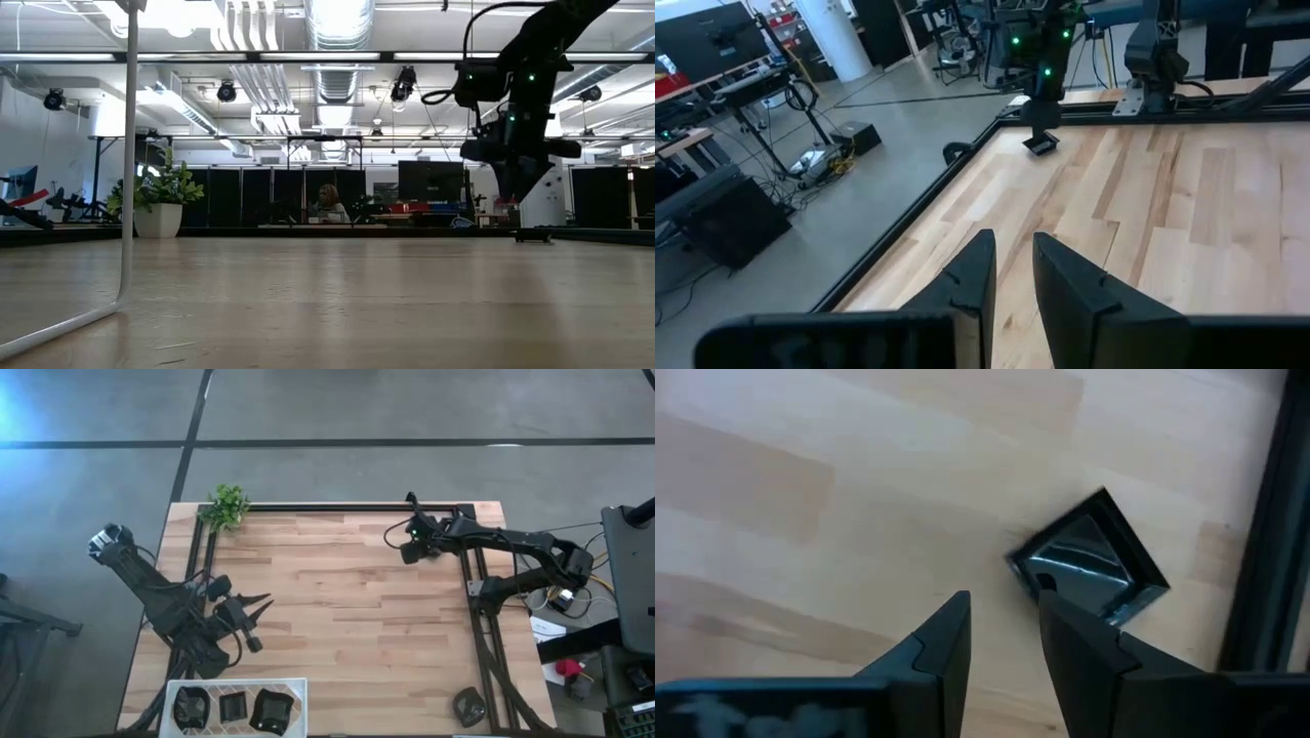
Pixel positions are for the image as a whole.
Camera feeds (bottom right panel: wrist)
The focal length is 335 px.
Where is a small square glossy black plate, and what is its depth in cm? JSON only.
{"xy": [1090, 564], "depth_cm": 17.0}
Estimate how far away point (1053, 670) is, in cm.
9.3
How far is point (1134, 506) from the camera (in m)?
0.182
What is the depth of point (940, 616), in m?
0.084
